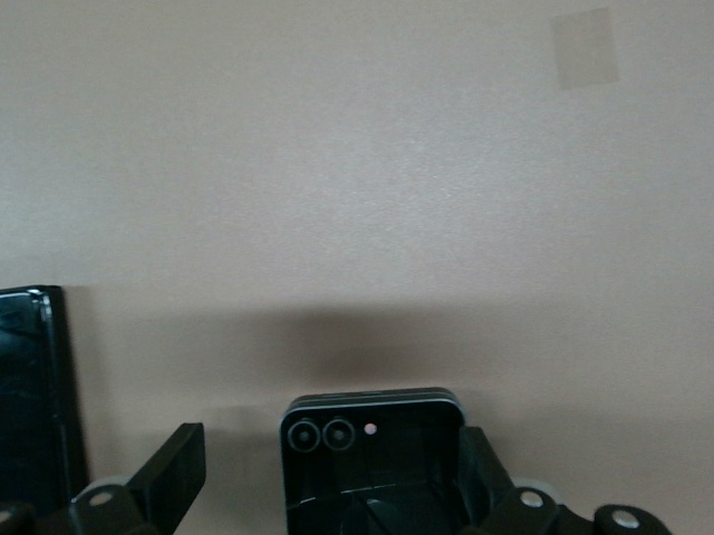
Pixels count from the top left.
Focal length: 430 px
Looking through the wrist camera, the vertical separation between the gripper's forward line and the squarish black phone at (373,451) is 0.006 m down.
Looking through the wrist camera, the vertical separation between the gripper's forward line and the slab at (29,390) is 0.015 m up.
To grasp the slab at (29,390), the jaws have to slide left.
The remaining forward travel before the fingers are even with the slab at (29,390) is 0.007 m.
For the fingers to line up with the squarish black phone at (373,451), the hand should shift 0.015 m to the right.
